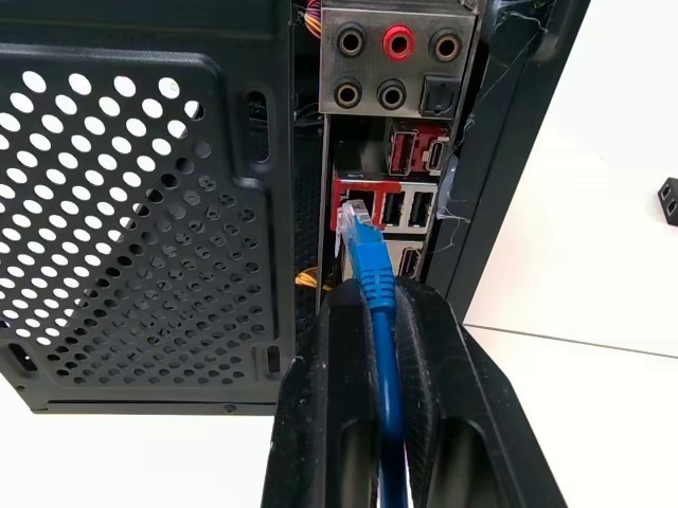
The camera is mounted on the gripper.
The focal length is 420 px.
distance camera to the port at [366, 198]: 13.4 cm
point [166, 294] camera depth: 15.2 cm
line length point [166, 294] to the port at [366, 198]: 8.1 cm
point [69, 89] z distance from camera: 10.3 cm
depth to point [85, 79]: 10.1 cm
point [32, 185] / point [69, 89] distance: 3.5 cm
